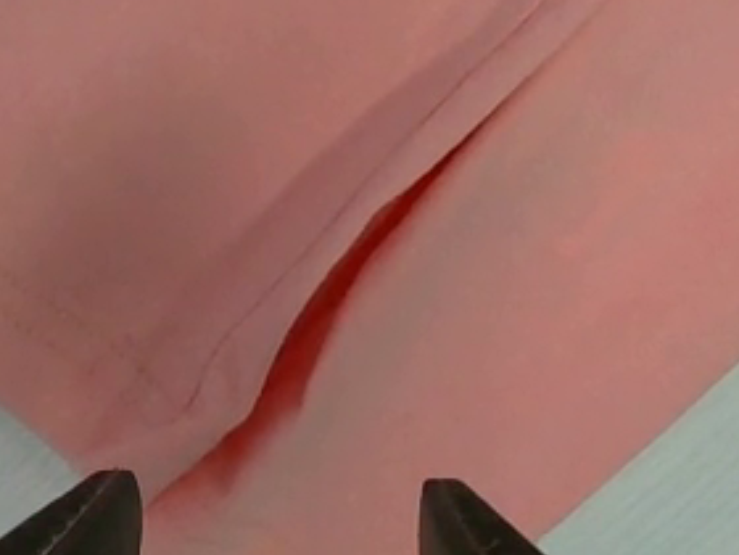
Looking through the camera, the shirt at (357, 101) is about 219 millimeters away.
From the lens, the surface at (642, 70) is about 231 millimeters away.
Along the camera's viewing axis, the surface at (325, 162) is 221 millimeters out.
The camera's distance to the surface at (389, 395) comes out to 234 millimeters.
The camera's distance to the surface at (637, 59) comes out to 231 millimeters.
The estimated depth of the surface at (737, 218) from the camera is 244 millimeters.
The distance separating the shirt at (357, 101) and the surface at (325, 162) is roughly 14 millimeters.
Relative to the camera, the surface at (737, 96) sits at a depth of 238 millimeters.
